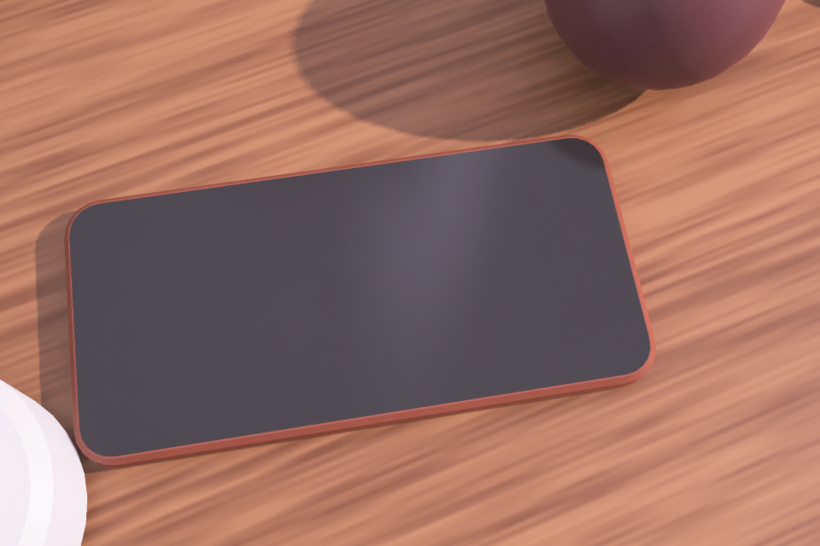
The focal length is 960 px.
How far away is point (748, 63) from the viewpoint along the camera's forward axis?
307 mm

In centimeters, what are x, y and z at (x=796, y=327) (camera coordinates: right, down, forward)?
(11.1, 1.6, 27.7)

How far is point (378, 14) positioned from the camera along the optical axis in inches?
12.19

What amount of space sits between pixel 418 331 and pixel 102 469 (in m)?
0.09

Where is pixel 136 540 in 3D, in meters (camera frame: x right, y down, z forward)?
(-0.072, 0.070, 0.253)

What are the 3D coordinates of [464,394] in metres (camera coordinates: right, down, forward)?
(0.015, 0.033, 0.259)

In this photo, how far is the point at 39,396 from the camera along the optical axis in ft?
0.87

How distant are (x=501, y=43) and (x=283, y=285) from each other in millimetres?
108

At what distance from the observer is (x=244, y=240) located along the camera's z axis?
0.896 feet

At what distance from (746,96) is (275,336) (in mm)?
165

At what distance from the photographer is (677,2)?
0.25 m

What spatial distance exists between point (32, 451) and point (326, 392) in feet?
0.24

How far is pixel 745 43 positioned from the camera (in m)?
0.26

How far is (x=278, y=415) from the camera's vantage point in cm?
25.6

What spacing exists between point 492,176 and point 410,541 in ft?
0.35

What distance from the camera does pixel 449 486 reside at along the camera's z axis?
25.9 cm

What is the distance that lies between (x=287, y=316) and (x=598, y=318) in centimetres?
8.6

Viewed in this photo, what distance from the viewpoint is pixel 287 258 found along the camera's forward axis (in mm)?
272
